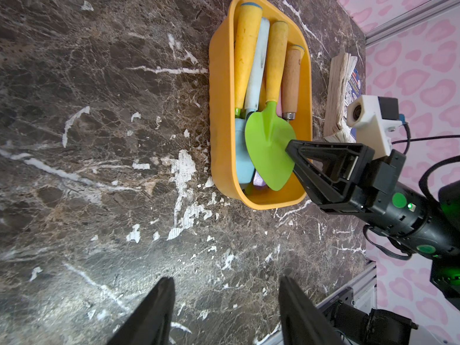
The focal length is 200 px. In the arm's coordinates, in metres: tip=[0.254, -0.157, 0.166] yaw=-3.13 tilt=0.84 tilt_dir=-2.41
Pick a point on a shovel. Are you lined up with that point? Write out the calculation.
Shovel: at (269, 133)
Spot straight below the gripper: (135, 231)
Offset right in the image ≈ 0.141 m
Offset up in the image ≈ 0.108 m
Image right, in the arm's axes = (cos(yaw), sin(yaw)) = (cos(-3.13), sin(-3.13)) = (-1.000, -0.012)
Image up, in the arm's axes = (-sin(yaw), cos(yaw)) = (0.012, -1.000)
Move = offset right * image right + offset up * image up = 0.141 * (-1.000, -0.012) + 0.108 * (0.012, -1.000) = (-0.140, -0.110) m
New position = tip + move = (0.254, -0.157) + (-0.140, -0.110) = (0.114, -0.267) m
Length of the move = sqrt((-0.140)^2 + (-0.110)^2) = 0.178 m
Lined up (within 0.02 m)? 0.178 >= 0.02, so no
